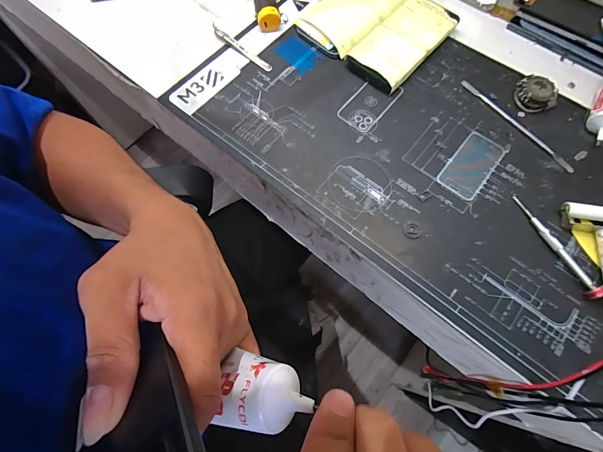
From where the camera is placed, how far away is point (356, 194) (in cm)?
36.8

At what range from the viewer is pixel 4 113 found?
26.0 centimetres

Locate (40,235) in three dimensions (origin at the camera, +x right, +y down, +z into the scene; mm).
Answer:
(-189, 7, 235)

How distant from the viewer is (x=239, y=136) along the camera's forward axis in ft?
1.299

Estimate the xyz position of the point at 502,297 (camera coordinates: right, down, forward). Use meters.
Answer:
(0.201, 0.071, 0.324)

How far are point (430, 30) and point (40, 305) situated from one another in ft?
1.668

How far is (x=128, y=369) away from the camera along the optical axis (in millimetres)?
148

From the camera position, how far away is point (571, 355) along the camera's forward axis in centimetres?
30.3

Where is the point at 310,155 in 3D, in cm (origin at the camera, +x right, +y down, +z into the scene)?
(1.0, -8.4, 38.3)

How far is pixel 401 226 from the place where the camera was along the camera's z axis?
13.85 inches

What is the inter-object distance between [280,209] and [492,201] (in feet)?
0.811

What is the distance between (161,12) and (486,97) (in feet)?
1.543

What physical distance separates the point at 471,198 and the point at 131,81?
0.447 metres

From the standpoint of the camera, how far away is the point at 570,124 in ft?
1.313

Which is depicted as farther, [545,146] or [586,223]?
[545,146]

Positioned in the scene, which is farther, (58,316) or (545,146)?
(545,146)

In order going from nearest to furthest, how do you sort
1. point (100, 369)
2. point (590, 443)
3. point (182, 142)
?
point (100, 369), point (590, 443), point (182, 142)

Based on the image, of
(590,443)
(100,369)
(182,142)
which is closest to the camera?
(100,369)

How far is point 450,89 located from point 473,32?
114 mm

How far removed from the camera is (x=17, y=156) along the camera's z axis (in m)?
0.259

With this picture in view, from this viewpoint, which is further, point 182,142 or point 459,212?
point 182,142

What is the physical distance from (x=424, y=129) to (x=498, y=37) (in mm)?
198

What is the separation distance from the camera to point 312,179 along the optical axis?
37.2 centimetres
